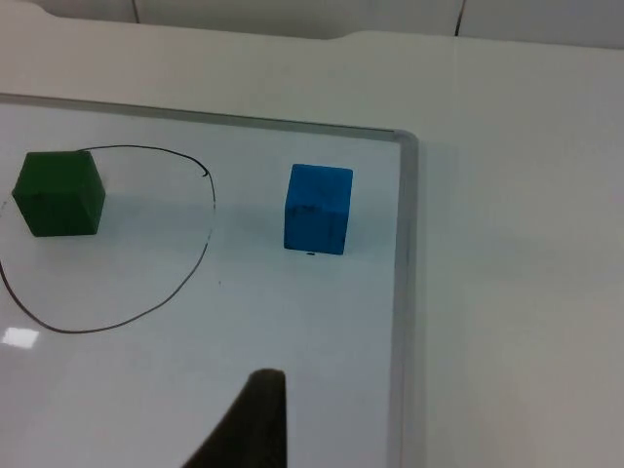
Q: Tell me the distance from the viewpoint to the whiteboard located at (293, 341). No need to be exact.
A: 0.43 m
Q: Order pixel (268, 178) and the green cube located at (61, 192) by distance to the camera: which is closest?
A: the green cube located at (61, 192)
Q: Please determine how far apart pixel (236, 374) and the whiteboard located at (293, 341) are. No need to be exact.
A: 0.05 m
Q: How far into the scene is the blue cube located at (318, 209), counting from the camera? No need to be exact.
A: 0.44 m
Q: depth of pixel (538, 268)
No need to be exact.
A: 0.48 m
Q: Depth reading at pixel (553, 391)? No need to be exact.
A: 0.41 m
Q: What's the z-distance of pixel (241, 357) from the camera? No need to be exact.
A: 0.42 m
